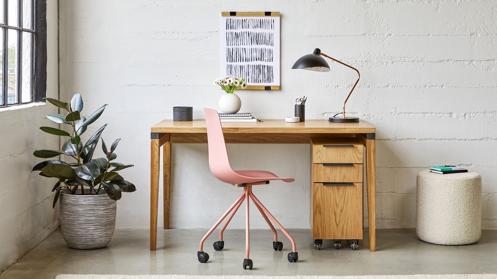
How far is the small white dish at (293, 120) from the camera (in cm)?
319.7
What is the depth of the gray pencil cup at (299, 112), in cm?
325.6
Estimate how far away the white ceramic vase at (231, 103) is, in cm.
326.4
